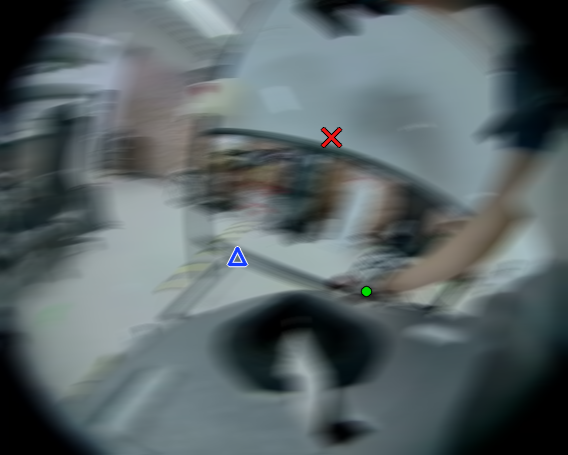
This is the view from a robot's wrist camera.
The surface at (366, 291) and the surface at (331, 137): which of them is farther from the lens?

The surface at (366, 291)

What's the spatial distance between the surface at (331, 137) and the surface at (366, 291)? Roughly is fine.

429 mm

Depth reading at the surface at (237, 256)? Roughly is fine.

498 mm

